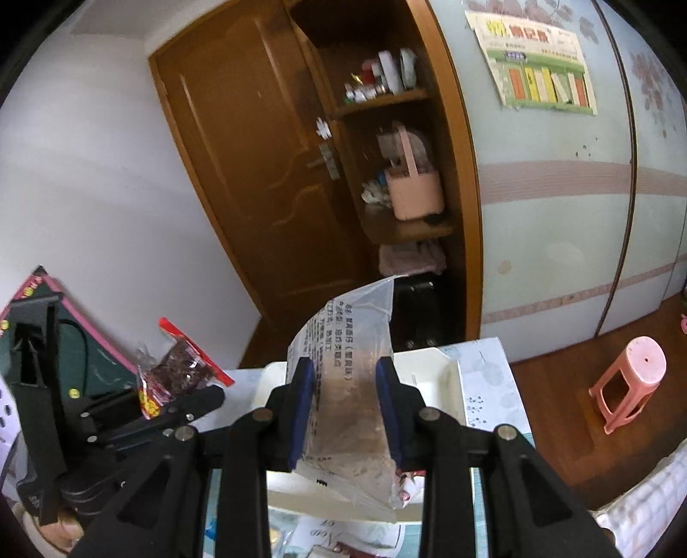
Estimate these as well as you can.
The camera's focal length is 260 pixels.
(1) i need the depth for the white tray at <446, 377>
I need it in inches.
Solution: 15.1 inches
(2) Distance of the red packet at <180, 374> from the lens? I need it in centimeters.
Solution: 16.4 centimeters
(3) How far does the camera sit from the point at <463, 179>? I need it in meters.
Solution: 0.574 meters
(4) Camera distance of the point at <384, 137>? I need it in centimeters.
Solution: 70.2 centimeters
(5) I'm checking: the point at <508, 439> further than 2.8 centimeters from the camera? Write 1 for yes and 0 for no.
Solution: 1
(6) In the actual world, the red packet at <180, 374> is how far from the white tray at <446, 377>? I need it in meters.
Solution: 0.369 meters
